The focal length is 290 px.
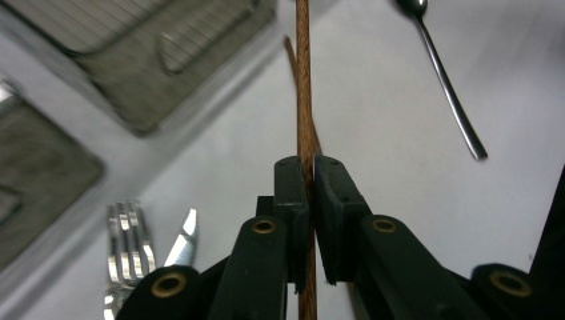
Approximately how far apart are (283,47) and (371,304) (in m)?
0.205

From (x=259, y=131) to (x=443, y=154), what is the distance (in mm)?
131

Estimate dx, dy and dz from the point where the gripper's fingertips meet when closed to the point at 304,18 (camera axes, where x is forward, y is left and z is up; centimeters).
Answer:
(0.7, 0.0, 6.7)

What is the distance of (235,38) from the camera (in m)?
0.203

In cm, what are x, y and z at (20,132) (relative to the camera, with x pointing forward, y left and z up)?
(11.6, 10.6, 1.1)

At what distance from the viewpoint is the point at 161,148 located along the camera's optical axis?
188mm

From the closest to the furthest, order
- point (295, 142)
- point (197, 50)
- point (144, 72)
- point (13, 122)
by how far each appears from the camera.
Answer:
point (13, 122) < point (144, 72) < point (197, 50) < point (295, 142)

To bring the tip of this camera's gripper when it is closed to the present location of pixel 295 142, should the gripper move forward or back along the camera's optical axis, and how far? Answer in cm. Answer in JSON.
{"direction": "forward", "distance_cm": 8.5}

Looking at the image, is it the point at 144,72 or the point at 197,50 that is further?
the point at 197,50

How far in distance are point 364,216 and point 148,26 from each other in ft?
0.419

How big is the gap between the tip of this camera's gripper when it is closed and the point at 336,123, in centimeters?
10.3

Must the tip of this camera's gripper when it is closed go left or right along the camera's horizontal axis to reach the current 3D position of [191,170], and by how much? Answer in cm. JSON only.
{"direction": "left", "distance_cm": 6.8}

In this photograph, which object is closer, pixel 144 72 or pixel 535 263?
pixel 144 72

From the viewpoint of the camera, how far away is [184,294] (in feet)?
0.178

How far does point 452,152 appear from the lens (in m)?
0.205

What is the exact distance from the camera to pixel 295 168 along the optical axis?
0.303 feet

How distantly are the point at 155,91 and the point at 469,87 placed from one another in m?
0.233

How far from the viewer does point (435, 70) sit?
9.23 inches

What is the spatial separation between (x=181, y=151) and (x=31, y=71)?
123 mm

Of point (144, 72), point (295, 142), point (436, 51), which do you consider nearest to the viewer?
point (144, 72)

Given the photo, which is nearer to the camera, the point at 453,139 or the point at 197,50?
the point at 197,50

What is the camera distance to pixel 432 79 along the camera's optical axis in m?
0.230

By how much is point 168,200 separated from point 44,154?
65 mm

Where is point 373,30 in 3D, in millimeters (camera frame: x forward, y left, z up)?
(246, -78, 111)

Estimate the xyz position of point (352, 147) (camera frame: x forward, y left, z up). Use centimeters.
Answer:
(20.0, -4.8, 0.9)

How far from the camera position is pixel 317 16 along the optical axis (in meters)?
0.246

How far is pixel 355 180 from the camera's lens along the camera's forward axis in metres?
0.191
